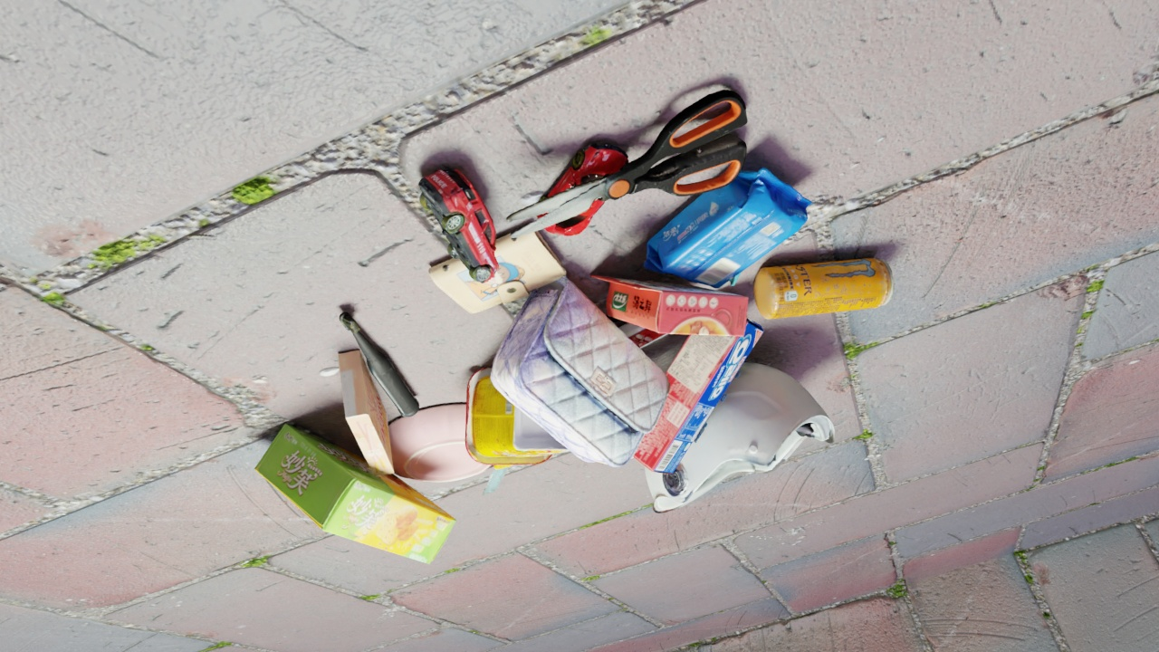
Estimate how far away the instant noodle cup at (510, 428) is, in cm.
96.1
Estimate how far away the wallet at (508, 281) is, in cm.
82.8
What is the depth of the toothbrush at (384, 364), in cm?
92.3
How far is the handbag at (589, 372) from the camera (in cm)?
88.1
